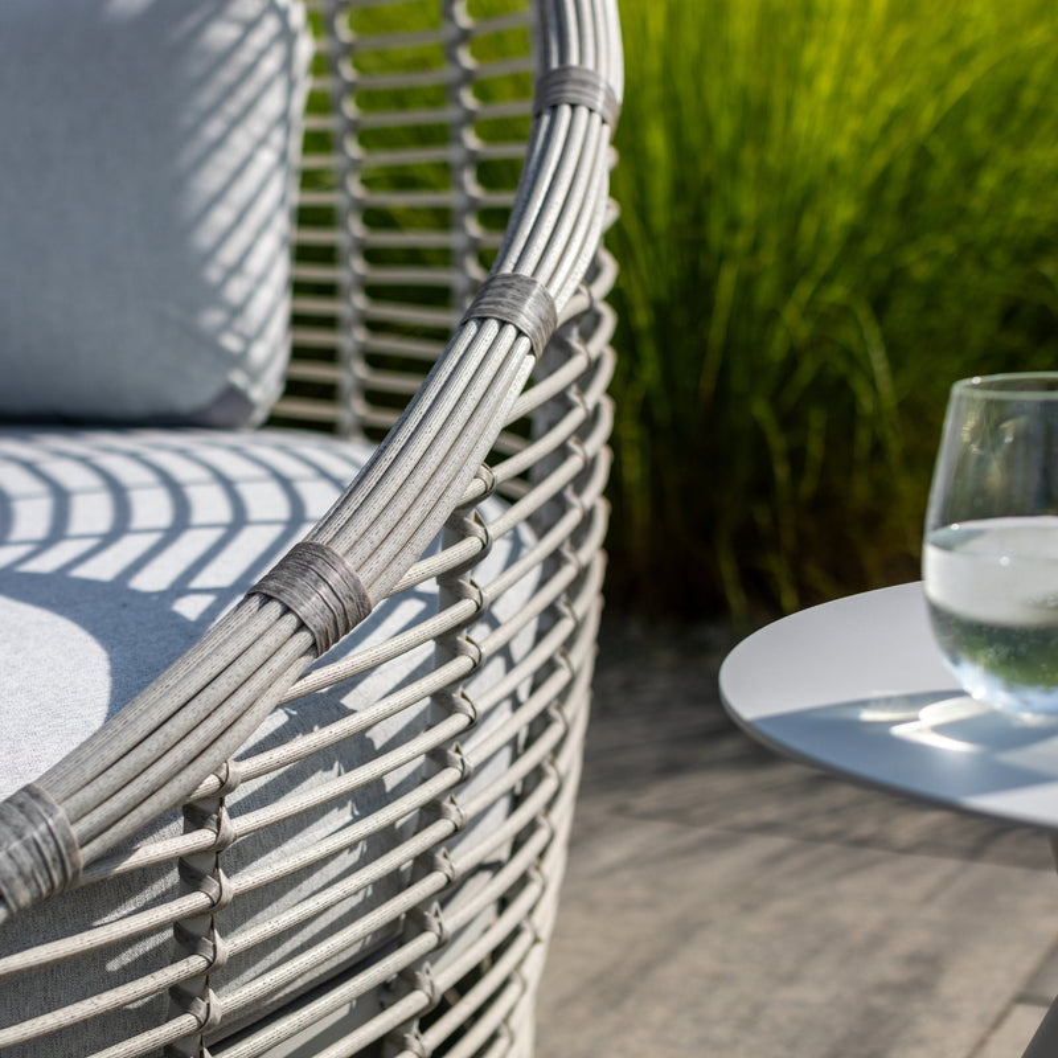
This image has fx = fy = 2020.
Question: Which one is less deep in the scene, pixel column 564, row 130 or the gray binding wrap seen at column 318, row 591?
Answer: gray binding wrap seen at column 318, row 591

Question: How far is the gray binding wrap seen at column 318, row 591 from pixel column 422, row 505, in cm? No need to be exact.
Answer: 9

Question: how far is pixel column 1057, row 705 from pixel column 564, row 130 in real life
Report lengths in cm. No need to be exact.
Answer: 56

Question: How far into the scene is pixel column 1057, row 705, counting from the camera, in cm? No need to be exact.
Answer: 98

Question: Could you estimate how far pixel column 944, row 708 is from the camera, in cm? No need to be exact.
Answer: 102

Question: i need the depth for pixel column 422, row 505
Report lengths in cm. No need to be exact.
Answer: 109

